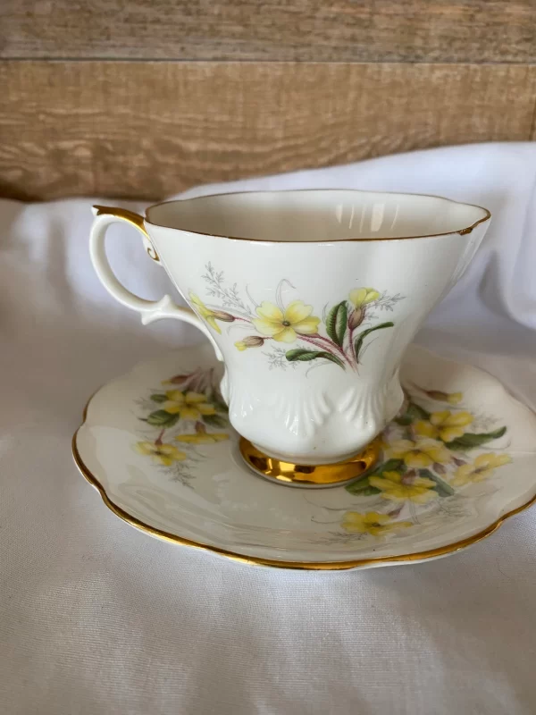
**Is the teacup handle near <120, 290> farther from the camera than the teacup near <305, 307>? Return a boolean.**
True

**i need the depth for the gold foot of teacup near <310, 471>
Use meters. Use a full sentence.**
The depth of the gold foot of teacup near <310, 471> is 0.235 m.

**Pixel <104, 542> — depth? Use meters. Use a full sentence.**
Pixel <104, 542> has a depth from the camera of 0.213 m.

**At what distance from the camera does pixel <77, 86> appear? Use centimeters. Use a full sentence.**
The z-distance from the camera to pixel <77, 86> is 31.5 cm.

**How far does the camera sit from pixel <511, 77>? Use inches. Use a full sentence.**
Relative to the camera, pixel <511, 77> sits at a depth of 12.4 in.

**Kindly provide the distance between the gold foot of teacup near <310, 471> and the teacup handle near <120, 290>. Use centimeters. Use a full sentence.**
distance from the gold foot of teacup near <310, 471> to the teacup handle near <120, 290> is roughly 7.5 cm

